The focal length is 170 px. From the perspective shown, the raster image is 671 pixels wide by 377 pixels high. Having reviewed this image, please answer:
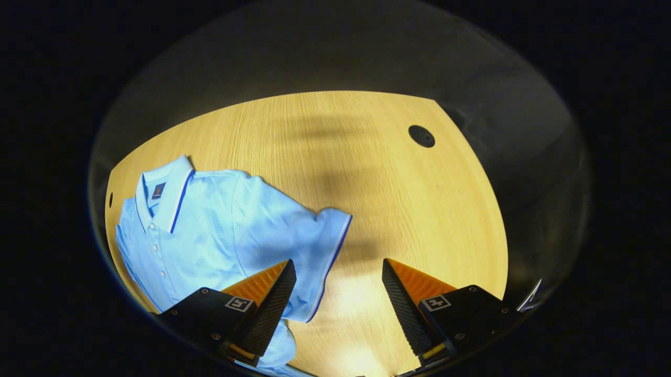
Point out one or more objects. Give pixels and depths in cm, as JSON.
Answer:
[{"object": "light blue polo shirt", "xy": [209, 230], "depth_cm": 14.8}, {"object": "wooden table", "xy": [366, 183], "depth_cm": 18.7}]

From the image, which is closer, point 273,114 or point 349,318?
point 349,318

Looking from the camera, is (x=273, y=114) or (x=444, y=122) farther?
(x=444, y=122)

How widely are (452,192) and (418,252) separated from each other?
10.9 cm

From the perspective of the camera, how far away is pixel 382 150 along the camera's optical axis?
20.8 cm

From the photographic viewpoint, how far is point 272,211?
0.544 ft

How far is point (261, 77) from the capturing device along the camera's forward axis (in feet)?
0.620

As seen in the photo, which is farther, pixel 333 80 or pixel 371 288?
pixel 333 80

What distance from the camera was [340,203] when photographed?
17.5cm

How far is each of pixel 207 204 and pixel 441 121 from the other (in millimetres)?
416

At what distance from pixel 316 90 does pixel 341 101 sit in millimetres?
61

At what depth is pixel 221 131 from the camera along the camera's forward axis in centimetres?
20.1

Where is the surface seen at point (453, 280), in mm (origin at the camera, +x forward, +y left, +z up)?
(148, -152, -129)

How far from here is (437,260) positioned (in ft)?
0.519

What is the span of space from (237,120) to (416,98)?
1.160ft

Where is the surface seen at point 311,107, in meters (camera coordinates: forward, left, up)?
(0.230, 0.040, 0.153)

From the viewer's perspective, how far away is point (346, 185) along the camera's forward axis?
0.183 meters

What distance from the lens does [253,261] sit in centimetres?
14.6
